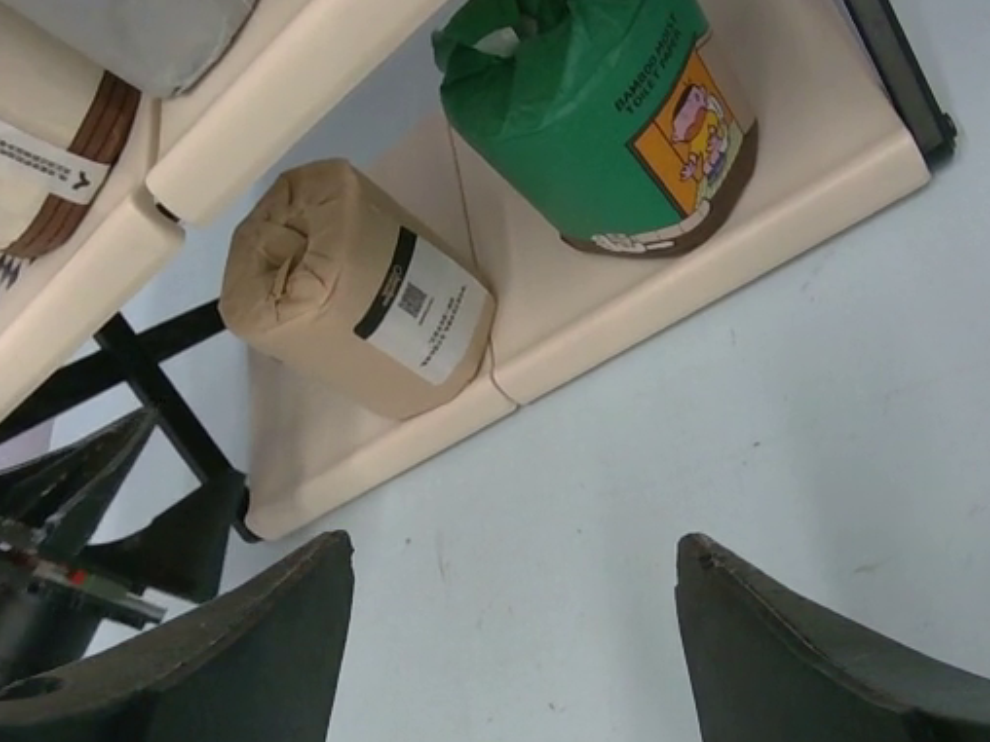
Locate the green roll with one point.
616,110

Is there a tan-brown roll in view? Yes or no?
yes

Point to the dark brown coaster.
not found

